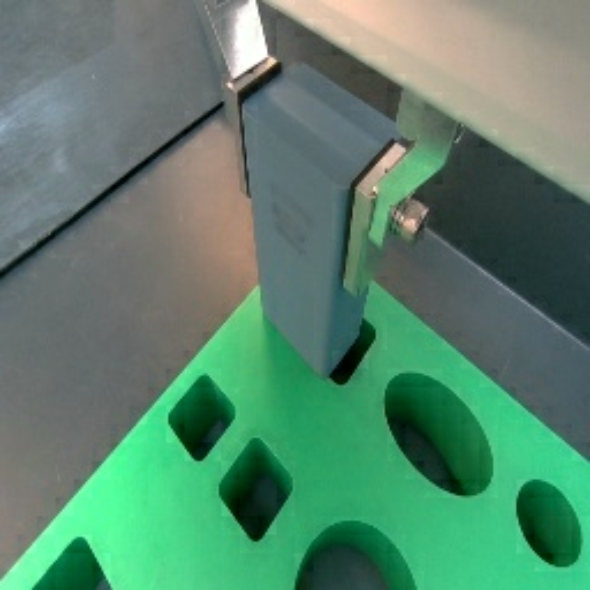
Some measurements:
how far apart pixel <561, 79> and the board at <139, 489>
Give it in centimetres. Format: JSON
Answer: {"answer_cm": 18.6}
Checking: how far is pixel <358, 44> from my camera right now? Give it in centimetres. Format: JSON
Answer: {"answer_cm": 7.9}
Depth to the board at <139, 489>, please. Give it in centimetres. Format: JSON
Answer: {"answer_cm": 16.9}
